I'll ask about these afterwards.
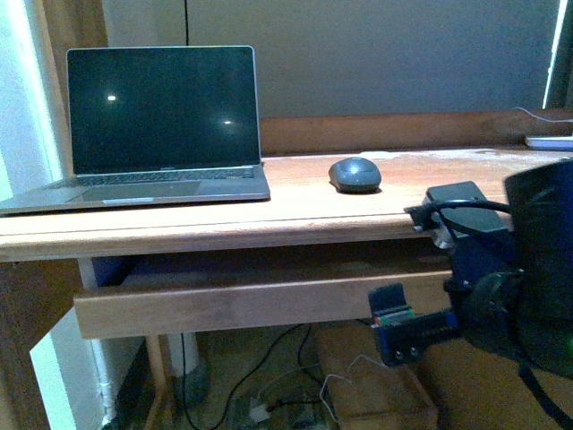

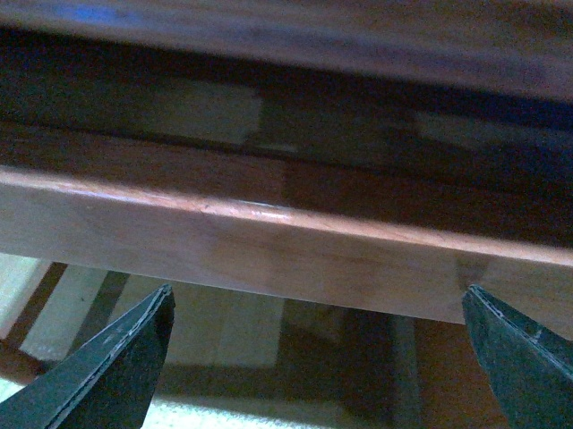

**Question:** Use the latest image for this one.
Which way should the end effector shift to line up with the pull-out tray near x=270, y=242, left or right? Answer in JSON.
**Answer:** {"result": "left"}

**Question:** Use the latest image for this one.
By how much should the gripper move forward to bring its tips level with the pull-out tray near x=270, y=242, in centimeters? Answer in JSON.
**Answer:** {"result_cm": 0.8}

